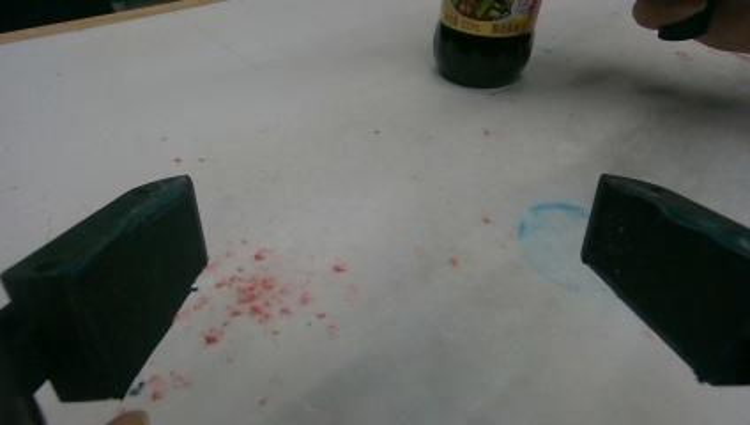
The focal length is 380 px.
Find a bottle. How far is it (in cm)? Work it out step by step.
Pixel: (485, 41)
Edge pixels: (434, 44), (533, 44)
Apparent span = 533 - 434 = 99 px
True span: about 6.3 cm
Depth = focal length * true span / apparent span = 380 * 6.3 / 99 = 24.2 cm
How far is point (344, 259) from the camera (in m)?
0.150
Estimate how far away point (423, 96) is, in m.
0.247
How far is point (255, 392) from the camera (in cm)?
11.4
